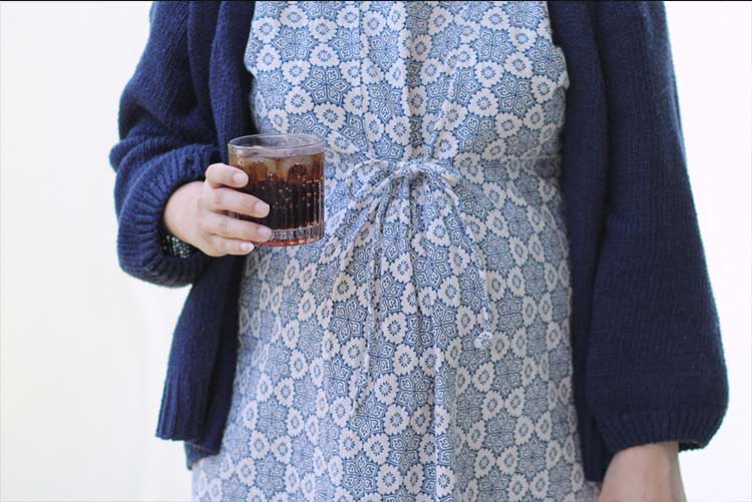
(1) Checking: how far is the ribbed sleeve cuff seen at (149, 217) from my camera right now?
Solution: 46.5in
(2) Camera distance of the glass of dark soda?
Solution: 41.2in
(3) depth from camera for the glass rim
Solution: 41.2in
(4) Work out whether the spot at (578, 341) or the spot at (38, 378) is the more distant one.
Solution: The spot at (38, 378)
